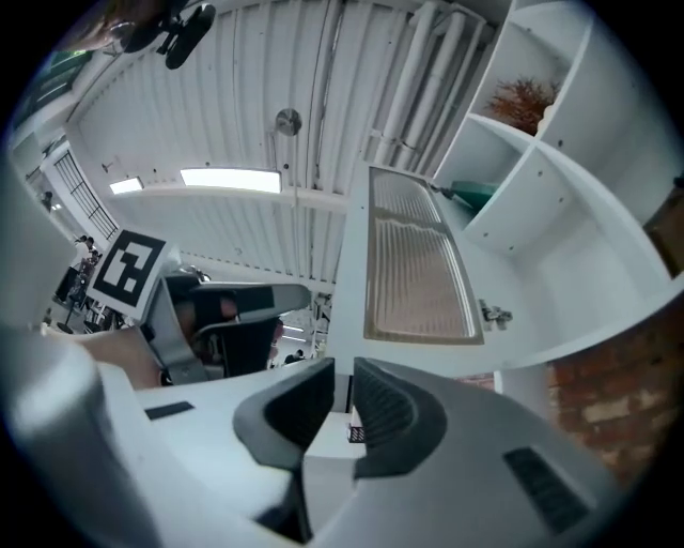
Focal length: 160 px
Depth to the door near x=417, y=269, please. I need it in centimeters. Roughly 27 cm.
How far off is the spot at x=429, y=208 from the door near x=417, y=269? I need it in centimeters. Roughly 24 cm.
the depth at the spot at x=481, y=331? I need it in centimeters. Roughly 22 cm.
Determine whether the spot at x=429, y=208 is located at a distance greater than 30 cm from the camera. Yes.
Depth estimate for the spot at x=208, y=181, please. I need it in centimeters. Roughly 117 cm.
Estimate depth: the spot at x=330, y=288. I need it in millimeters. Roughly 3284 mm.
